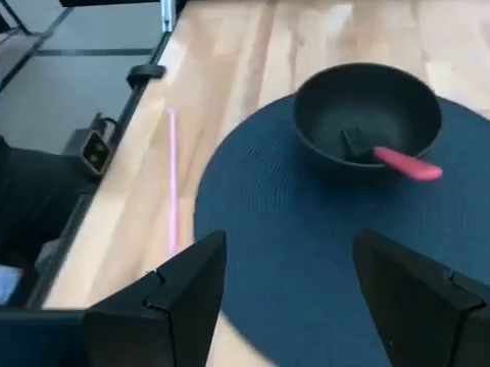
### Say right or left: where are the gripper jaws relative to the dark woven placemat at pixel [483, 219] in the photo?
left

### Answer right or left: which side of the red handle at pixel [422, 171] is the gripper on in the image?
left

